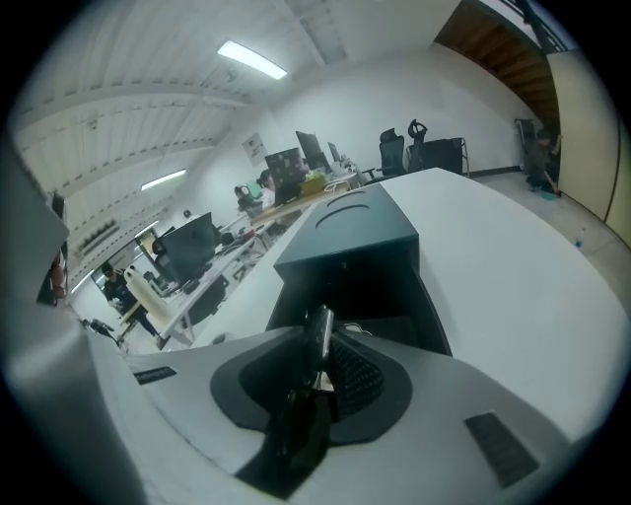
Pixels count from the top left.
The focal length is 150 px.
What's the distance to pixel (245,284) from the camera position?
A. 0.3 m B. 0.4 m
B

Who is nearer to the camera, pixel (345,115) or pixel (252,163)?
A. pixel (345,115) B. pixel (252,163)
A

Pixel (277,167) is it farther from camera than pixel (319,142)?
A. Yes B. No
B

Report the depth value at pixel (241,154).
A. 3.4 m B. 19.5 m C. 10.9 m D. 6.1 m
A

